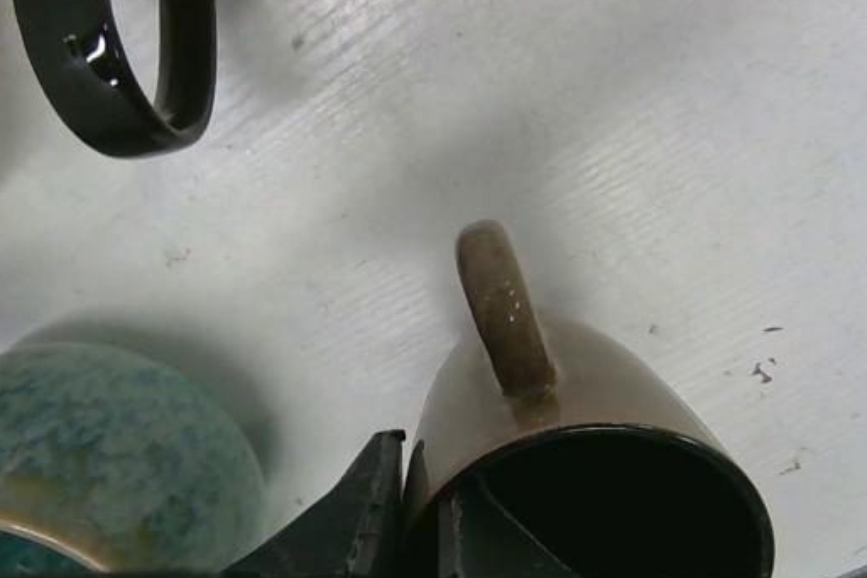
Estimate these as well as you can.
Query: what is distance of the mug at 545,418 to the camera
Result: approx. 4.1 inches
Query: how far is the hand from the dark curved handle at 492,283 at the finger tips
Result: approx. 2.3 inches
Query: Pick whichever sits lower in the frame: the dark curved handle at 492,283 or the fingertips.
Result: the fingertips
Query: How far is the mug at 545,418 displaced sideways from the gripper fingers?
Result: 0.8 inches right
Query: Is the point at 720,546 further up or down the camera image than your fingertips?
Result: down
